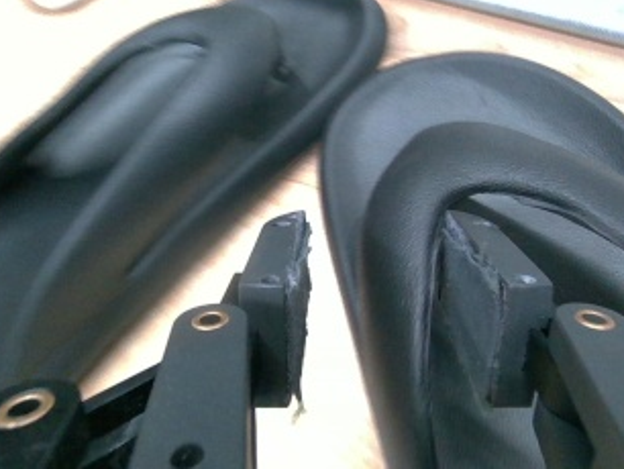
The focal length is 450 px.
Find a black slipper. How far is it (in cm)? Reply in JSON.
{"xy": [92, 209], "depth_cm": 14.2}
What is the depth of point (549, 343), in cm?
6.9
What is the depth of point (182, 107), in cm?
15.1
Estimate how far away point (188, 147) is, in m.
0.155
